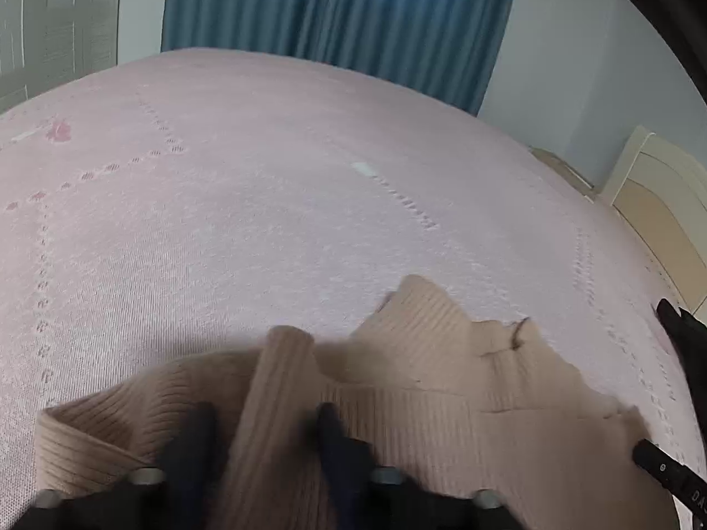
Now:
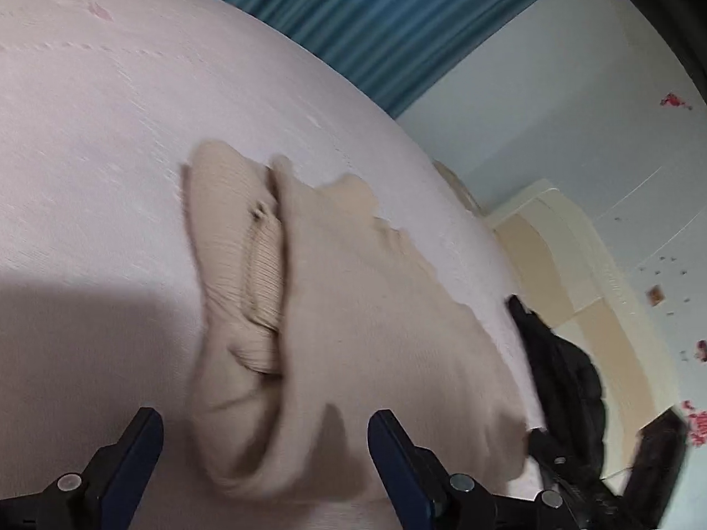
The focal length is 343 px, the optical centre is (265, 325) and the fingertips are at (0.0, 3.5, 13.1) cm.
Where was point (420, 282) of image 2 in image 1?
[551, 416]
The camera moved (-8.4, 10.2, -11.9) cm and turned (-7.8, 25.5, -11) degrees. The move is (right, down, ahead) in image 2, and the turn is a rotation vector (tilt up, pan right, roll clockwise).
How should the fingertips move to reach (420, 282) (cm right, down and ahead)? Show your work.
Match in image 1: (551, 416)
Lens distortion: too large to triangulate
Depth ≈ 32.9 cm
Right of the camera ≈ 16.2 cm
Down from the camera ≈ -4.5 cm
Offset = (right, down, depth) - fingertips = (16.2, -4.5, 32.9) - (0.0, 3.5, 13.1) = (16.2, -8.0, 19.8) cm
If I closed now, would that point be between the fingertips? no
